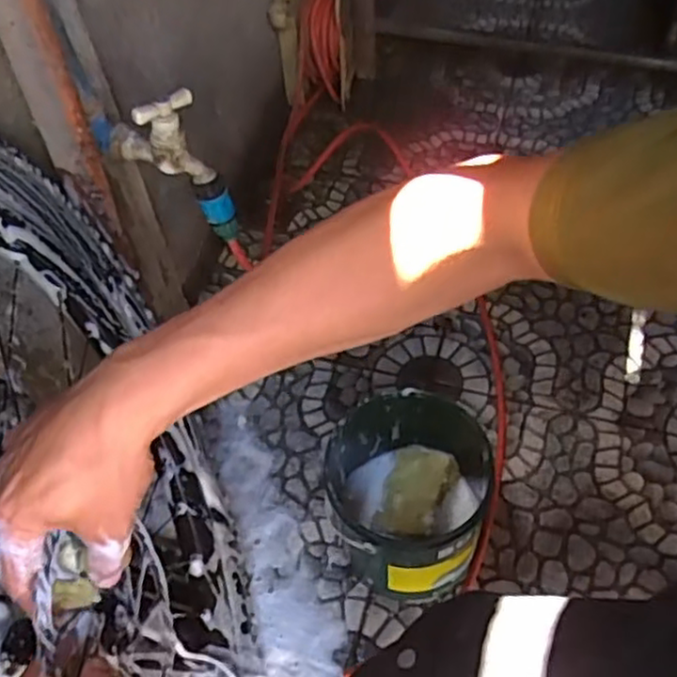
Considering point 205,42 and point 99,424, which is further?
point 205,42

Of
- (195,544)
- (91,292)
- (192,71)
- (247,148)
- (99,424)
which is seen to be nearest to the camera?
(99,424)

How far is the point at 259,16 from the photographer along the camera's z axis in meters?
1.160

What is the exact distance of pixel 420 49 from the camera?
144.6cm

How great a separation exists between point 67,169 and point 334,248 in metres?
0.350

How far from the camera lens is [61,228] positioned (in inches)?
23.50

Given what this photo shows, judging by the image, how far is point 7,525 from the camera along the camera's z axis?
0.372m

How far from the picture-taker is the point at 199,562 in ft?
2.443

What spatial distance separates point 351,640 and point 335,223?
0.573 meters

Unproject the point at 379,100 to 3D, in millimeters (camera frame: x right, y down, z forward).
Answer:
(82, -477, 1390)

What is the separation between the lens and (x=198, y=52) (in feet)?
3.327

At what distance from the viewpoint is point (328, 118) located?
53.56 inches

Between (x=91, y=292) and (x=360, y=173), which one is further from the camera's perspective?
(x=360, y=173)

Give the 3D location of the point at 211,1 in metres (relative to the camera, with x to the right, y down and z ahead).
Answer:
(-0.189, -0.499, 1.028)

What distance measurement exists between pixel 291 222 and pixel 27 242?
0.670 meters

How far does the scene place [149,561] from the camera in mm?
528

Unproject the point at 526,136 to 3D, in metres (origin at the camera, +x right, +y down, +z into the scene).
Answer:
(0.348, -0.374, 1.289)

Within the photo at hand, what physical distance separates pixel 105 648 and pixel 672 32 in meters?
1.411

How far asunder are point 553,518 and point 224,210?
0.537 meters

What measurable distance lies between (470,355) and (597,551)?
0.309 m

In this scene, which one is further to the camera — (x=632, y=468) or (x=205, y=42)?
(x=205, y=42)

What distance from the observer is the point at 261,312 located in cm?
37.4

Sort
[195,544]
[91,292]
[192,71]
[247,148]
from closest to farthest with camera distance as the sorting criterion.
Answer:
[91,292], [195,544], [192,71], [247,148]
